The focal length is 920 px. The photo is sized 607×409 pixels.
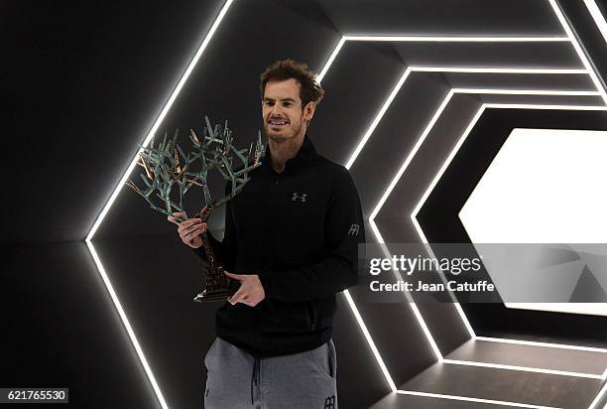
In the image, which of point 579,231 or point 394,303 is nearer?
point 394,303

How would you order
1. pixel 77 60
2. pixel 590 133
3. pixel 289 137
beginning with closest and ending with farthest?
pixel 289 137 → pixel 77 60 → pixel 590 133

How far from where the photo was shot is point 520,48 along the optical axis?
480cm

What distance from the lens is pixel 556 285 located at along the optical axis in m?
8.34

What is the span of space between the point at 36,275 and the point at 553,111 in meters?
5.85

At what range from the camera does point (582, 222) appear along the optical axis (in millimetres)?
8234

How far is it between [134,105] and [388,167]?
3.26 metres

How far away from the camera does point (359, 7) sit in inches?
158

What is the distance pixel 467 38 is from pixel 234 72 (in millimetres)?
1334

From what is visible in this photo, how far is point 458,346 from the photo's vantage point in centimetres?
762

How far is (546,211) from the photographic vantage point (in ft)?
27.5

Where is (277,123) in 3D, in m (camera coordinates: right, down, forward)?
(-0.07, -0.22, 2.48)

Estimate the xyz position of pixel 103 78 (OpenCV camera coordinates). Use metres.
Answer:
(-0.68, -0.43, 3.14)

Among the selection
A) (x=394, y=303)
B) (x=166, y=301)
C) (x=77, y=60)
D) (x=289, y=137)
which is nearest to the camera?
(x=289, y=137)

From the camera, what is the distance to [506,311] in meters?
8.28

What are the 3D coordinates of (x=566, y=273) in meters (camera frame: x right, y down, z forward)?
(2.37, 0.62, 8.29)

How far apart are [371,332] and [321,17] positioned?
2.19m

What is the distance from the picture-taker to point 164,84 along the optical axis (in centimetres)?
351

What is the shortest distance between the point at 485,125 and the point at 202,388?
4956 millimetres

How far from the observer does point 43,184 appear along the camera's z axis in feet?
10.3

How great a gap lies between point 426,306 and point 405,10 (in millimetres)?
3542

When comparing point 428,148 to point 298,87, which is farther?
point 428,148
